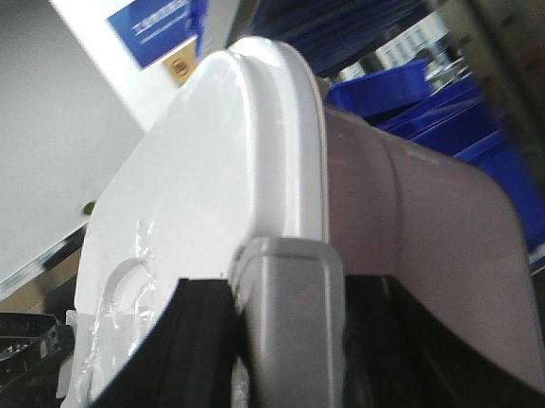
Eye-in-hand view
direct distance the surface at (207,273)–the surface at (312,401) (centimeters): 7
the surface at (433,172) vs the surface at (312,401) farther: surface at (433,172)
farther from lens, the surface at (516,211) or the surface at (519,391): surface at (516,211)
estimated depth of the surface at (387,219) (centimeters): 17
viewer distance to the surface at (207,273) (centimeters): 15
camera range to the surface at (309,218) (centimeters): 12
d(the surface at (516,211), the surface at (519,391)) (centimeters): 17
est. distance the surface at (309,218) to the surface at (433,172) (centimeters): 9
